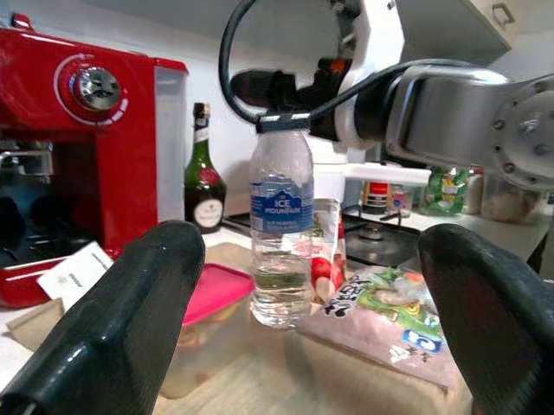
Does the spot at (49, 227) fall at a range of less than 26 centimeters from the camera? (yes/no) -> no
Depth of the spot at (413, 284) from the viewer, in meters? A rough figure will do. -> about 0.38 meters
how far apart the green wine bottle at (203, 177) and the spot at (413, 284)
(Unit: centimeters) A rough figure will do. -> about 39 centimeters
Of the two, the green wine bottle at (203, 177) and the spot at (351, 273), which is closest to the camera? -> the spot at (351, 273)
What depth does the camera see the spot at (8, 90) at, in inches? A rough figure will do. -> about 13 inches
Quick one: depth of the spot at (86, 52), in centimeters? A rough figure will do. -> about 36 centimeters
